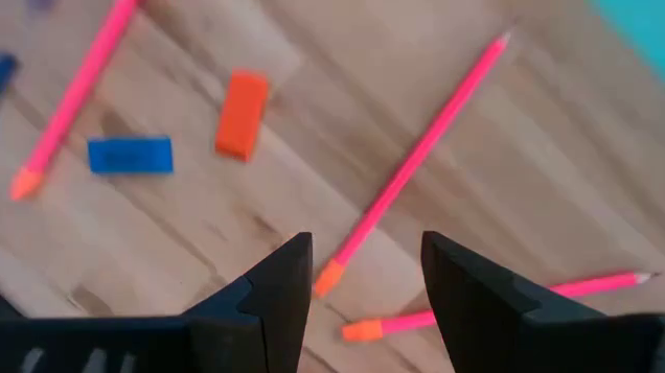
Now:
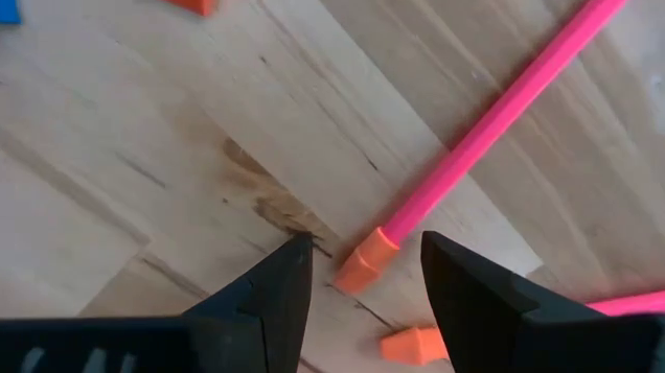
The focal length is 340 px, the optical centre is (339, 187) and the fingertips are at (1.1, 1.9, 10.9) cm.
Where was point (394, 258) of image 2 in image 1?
[344, 276]
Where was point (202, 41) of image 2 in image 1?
[245, 173]
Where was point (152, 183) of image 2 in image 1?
[219, 237]
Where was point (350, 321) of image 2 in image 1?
[323, 317]
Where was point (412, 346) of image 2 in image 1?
[361, 332]
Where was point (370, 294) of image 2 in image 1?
[333, 298]
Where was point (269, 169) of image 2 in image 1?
[276, 229]
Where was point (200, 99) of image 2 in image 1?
[244, 199]
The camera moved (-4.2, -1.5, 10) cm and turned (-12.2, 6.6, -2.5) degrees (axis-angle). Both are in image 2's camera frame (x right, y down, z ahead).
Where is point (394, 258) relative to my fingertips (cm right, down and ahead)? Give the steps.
Same point in image 1: (344, 276)
Lens distortion: small
With the camera's turn undone = (344, 276) rotated by (12.2, -6.6, 2.5) degrees = (303, 201)
Shift in x = 303 − 394 = -91 px
Pixels from centre = 303 − 339 = -36 px
Depth = (focal length × move right − pixels from centre × move ahead) ÷ shift = (340 × (-4.2) − (-36) × 10) ÷ (-91) = (-1428 − (-360)) ÷ (-91) = -1068 ÷ (-91) = 11.7 cm
Right of the camera = (x − centre x) × depth ÷ focal length = (394 − 339) × 11.7 ÷ 340 = 1.9 cm
Down from the camera = (y − centre y) × depth ÷ focal length = (258 − 187) × 11.7 ÷ 340 = 2.4 cm
Offset = (right, down, depth) − fingertips = (1.9, 2.4, 11.7) − (1.1, 1.9, 10.9) = (0.8, 0.5, 0.8) cm
Between the fingers? maybe
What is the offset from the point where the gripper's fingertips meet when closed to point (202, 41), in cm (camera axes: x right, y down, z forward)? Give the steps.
Same point in image 1: (245, 173)
Lens distortion: small
With the camera's turn undone = (245, 173) rotated by (12.2, -6.6, 2.5) degrees = (199, 91)
Shift in y = 91 − 41 = 50 px
Pixels from centre = 91 − 187 = -96 px
Depth = (focal length × move down − pixels from centre × move ahead) ÷ shift = (340 × (-1.5) − (-96) × 10) ÷ 50 = (-510 − (-960)) ÷ 50 = 450 ÷ 50 = 9.0 cm
Right of the camera = (x − centre x) × depth ÷ focal length = (202 − 339) × 9.0 ÷ 340 = -3.6 cm
Down from the camera = (y − centre y) × depth ÷ focal length = (41 − 187) × 9.0 ÷ 340 = -3.9 cm
Offset = (right, down, depth) − fingertips = (-3.6, -3.9, 9.0) − (1.1, 1.9, 10.9) = (-4.7, -5.8, -1.9) cm
Between the fingers? no
